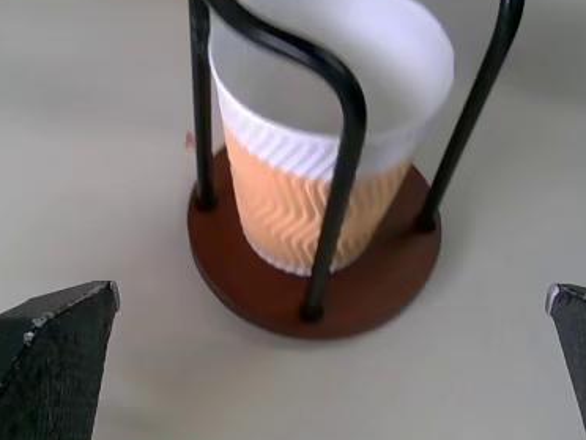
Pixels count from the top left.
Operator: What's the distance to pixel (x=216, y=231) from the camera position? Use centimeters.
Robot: The camera is 24.1 cm from pixel (x=216, y=231).
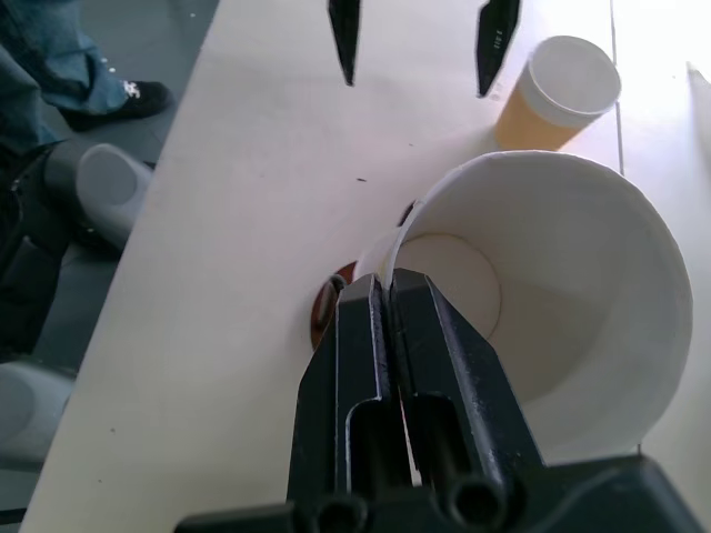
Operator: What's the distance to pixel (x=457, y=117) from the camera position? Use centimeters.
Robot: The camera is 40.1 cm from pixel (x=457, y=117).
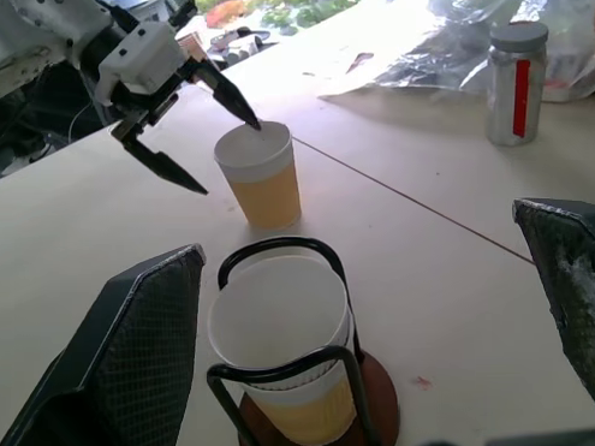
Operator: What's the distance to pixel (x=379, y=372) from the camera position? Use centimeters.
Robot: The camera is 30.8 cm from pixel (x=379, y=372).
